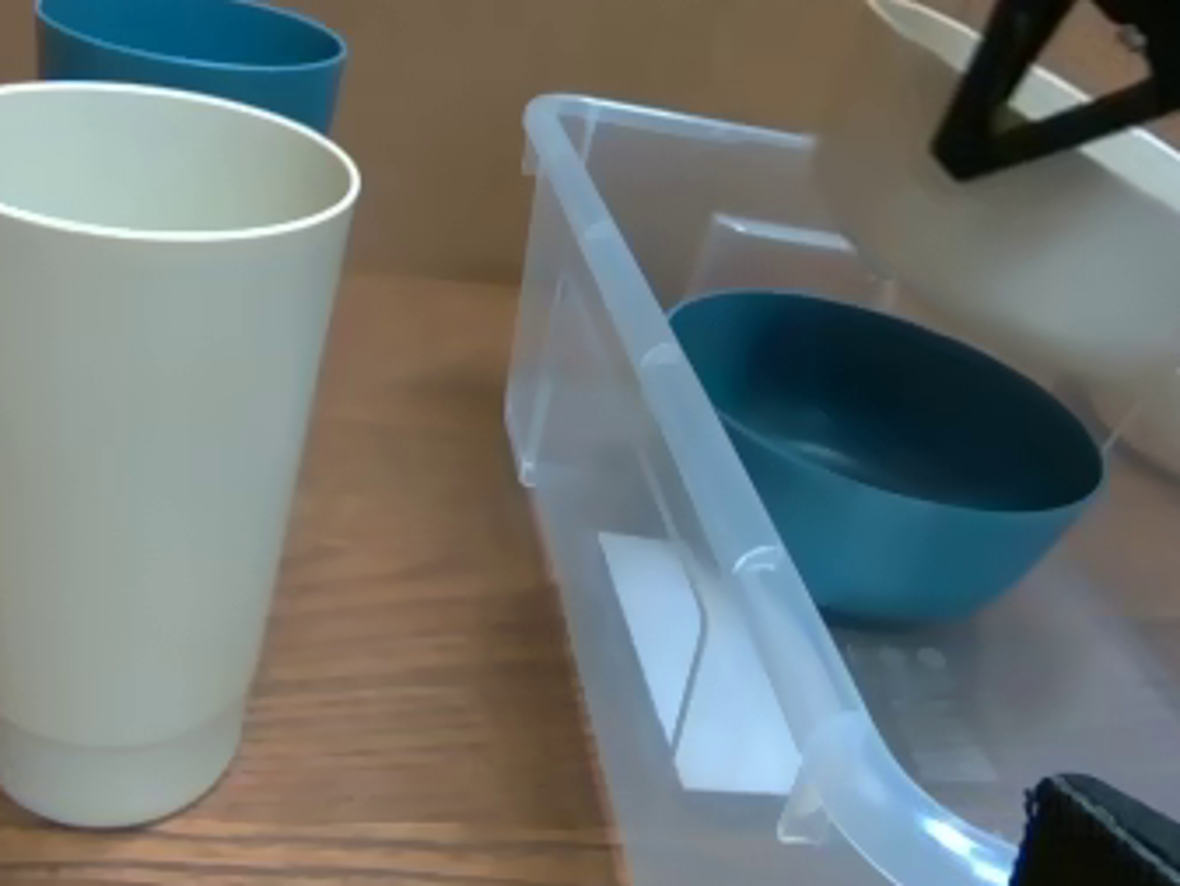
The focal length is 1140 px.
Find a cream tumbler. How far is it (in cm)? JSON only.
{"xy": [127, 180], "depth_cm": 26.7}
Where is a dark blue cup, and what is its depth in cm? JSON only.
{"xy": [922, 460], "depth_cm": 45.1}
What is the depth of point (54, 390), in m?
0.21
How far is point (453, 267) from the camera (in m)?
0.63
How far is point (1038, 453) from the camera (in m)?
0.41
